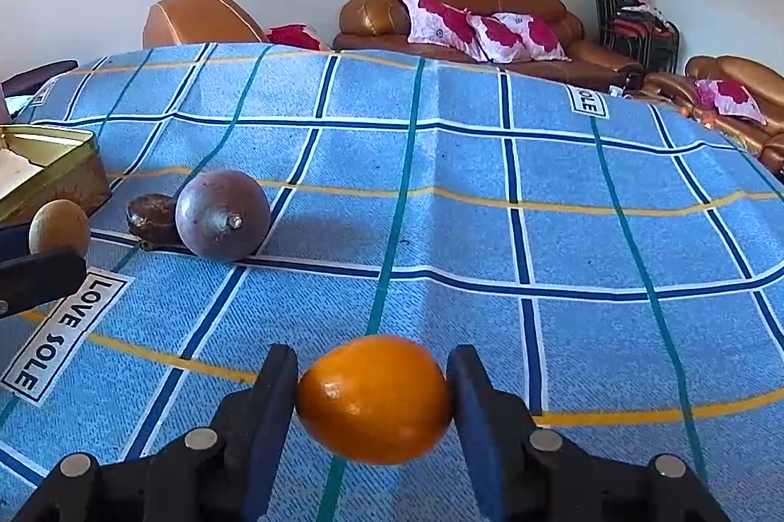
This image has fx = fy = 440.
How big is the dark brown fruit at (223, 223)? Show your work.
Actual size ≈ 4.7 cm
Edge pixels: (223, 170), (223, 260)
Size in the image = 260 - 170 = 90 px
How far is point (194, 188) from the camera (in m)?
0.212
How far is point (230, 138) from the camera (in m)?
0.344
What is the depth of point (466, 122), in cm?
33.2
